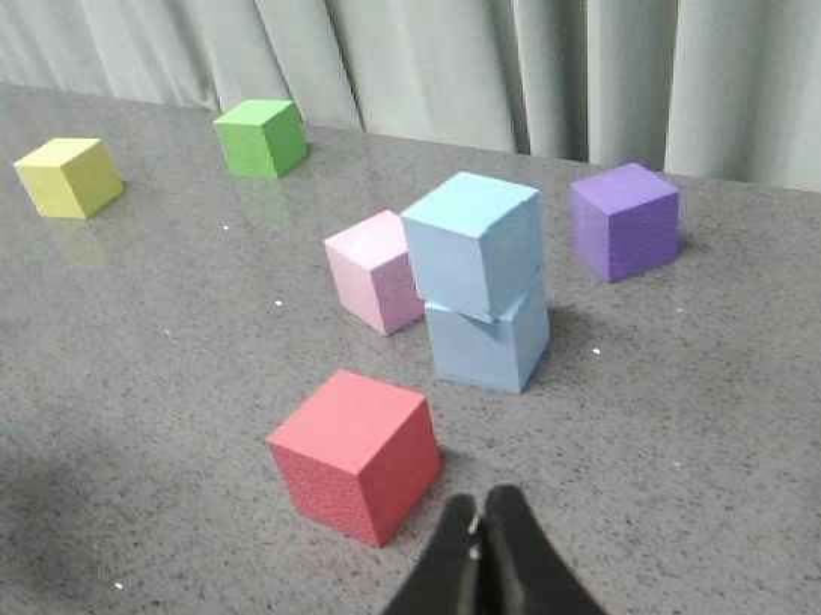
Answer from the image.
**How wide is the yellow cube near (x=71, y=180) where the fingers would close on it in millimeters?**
88

